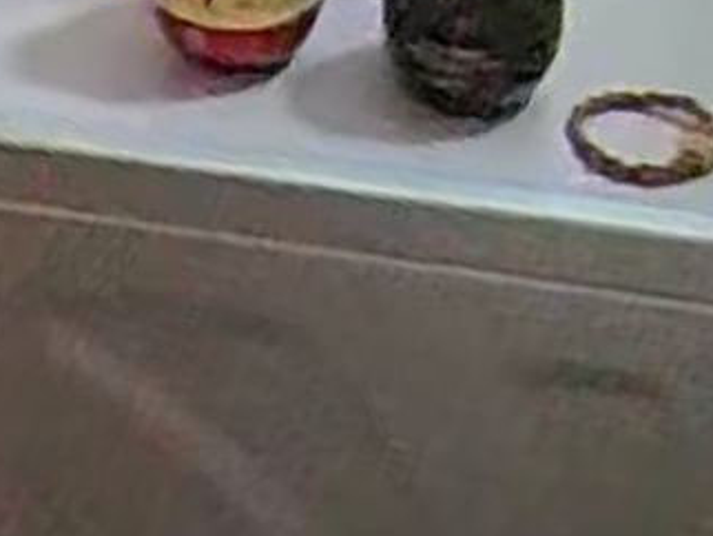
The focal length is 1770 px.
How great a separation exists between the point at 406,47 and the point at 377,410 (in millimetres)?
153

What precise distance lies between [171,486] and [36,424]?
0.218 feet

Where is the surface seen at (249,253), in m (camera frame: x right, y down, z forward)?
(-0.042, -0.006, 0.702)

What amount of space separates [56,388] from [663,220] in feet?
0.929

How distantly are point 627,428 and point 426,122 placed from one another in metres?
0.152

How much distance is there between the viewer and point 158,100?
72.3cm

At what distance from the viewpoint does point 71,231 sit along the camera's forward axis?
2.330 feet

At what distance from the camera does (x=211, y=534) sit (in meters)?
0.819

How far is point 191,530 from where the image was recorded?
820 mm

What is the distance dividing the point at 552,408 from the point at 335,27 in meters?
0.198

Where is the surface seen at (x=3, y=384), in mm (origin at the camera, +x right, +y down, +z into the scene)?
(-156, 52, 799)

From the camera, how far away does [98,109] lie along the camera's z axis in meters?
0.719

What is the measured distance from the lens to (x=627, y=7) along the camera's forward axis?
2.964 feet

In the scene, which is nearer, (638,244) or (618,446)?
(638,244)

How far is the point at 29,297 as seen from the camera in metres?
0.745

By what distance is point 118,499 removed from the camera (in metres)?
0.823

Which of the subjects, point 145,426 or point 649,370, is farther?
point 145,426

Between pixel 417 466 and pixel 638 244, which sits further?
pixel 417 466

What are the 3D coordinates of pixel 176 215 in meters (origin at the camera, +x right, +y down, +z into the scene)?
(-0.070, -0.020, 0.695)

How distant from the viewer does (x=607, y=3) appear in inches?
35.52

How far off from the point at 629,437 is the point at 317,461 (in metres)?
0.139
